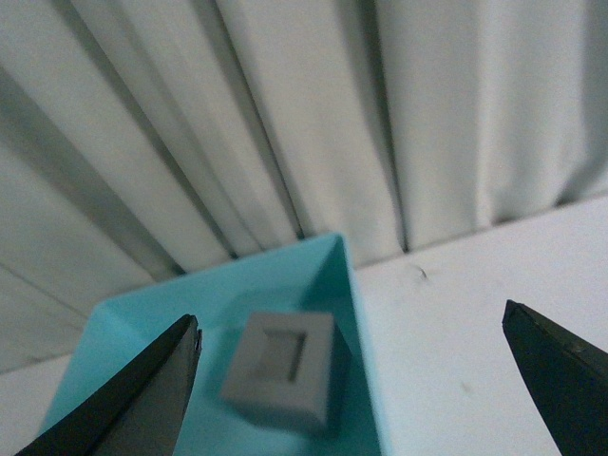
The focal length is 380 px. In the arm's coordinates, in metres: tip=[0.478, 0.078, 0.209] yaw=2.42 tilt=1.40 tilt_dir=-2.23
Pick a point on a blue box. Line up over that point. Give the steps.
Blue box: pixel (307, 275)
Spot straight below the gripper: below the picture
Gap right in the picture ≈ -0.084 m
Gap up in the picture ≈ 0.229 m
Picture right, in the arm's axes = (cos(yaw), sin(yaw)) = (cos(2.42), sin(2.42)) = (-0.751, 0.661)
Picture up, in the arm's axes = (-sin(yaw), cos(yaw)) = (-0.661, -0.751)
Move = gap right × picture right + gap up × picture up = -0.084 × (-0.751, 0.661) + 0.229 × (-0.661, -0.751) = (-0.088, -0.228) m
Target = tip + move = (0.478, 0.078) + (-0.088, -0.228) = (0.390, -0.150) m
Distance to move = √((-0.088)² + (-0.228)²) = 0.244 m
Already lined up (within 0.02 m)? 0.244 ≥ 0.02, so no
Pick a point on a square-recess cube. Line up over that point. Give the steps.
Square-recess cube: pixel (286, 379)
Spot straight below the gripper: below the picture
Gap right in the picture ≈ -0.096 m
Gap up in the picture ≈ 0.099 m
Picture right, in the arm's axes = (cos(yaw), sin(yaw)) = (cos(2.42), sin(2.42)) = (-0.751, 0.661)
Picture up, in the arm's axes = (-sin(yaw), cos(yaw)) = (-0.661, -0.751)
Move = gap right × picture right + gap up × picture up = -0.096 × (-0.751, 0.661) + 0.099 × (-0.661, -0.751) = (0.007, -0.138) m
Target = tip + move = (0.478, 0.078) + (0.007, -0.138) = (0.485, -0.060) m
Distance to move = √(0.007² + (-0.138)²) = 0.138 m
Already lined up (within 0.02 m)? 0.138 ≥ 0.02, so no
